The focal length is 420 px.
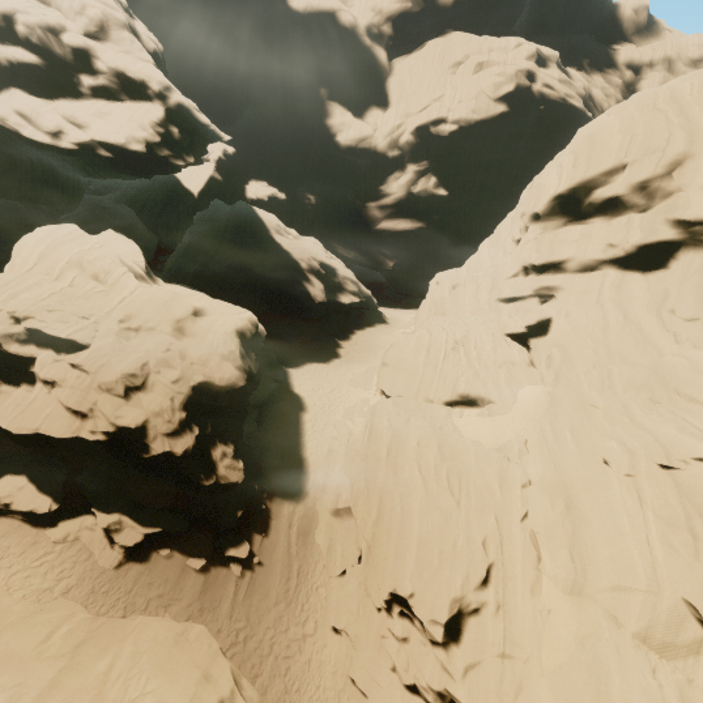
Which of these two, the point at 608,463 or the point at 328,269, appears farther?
the point at 328,269

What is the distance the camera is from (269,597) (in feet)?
56.0

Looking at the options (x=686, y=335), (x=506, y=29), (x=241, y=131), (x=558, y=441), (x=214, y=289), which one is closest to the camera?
(x=558, y=441)

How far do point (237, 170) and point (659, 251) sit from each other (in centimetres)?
5717

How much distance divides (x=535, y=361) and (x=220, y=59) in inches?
2949

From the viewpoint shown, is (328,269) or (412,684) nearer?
(412,684)

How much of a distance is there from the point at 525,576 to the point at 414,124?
66.5m

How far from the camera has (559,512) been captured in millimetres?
17192

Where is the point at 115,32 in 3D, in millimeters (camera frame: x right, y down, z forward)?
(-19837, -26747, 34391)

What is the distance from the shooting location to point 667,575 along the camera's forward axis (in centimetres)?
1426

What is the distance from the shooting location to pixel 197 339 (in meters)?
21.7

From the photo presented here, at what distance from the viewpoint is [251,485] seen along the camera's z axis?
66.0 feet

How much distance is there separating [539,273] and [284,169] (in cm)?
4983

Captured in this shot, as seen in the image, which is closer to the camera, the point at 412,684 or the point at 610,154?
the point at 412,684

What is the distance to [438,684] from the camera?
1437 centimetres

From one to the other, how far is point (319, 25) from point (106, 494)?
83.0 meters

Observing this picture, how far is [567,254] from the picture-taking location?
99.9 ft

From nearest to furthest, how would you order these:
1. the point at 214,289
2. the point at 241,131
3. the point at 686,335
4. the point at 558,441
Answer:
the point at 558,441
the point at 686,335
the point at 214,289
the point at 241,131

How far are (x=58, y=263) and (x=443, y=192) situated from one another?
5809 centimetres

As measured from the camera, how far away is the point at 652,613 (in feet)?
46.1

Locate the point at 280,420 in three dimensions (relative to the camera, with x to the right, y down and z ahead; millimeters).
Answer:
(-4618, 4402, 26530)

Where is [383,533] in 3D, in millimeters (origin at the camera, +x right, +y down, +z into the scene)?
(1283, 7571, 17364)

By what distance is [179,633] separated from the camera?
11.5 m
